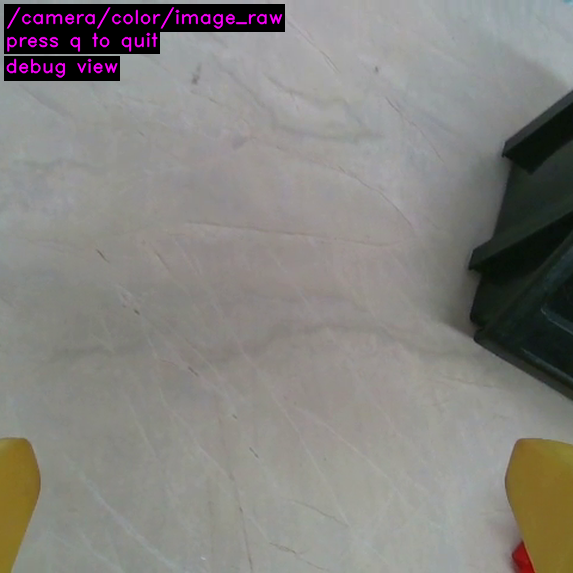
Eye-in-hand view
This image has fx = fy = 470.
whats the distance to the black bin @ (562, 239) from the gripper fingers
0.167 m
